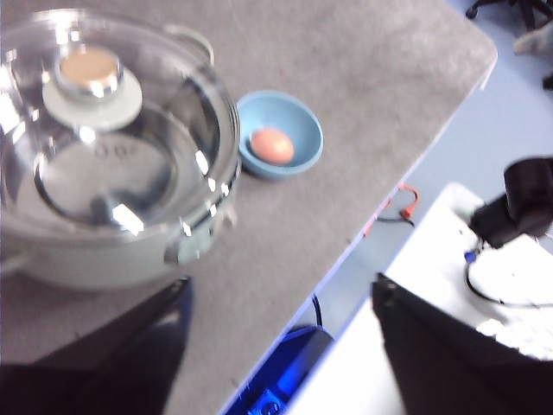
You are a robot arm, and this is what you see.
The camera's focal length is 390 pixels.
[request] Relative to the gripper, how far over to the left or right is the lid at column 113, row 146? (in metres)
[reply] 0.182 m to the left
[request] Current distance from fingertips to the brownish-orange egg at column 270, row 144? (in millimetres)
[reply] 372 mm
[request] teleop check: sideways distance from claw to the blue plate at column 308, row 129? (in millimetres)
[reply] 32 mm to the right
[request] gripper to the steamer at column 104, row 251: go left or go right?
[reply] left
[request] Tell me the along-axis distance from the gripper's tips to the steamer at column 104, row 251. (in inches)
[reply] 5.9 in
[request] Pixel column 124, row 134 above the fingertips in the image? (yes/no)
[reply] yes
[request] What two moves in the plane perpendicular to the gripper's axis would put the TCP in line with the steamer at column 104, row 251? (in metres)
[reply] 0.134 m to the left, 0.062 m down
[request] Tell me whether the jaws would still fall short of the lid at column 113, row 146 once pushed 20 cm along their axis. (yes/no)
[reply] yes
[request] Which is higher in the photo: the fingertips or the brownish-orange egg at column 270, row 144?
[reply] the brownish-orange egg at column 270, row 144
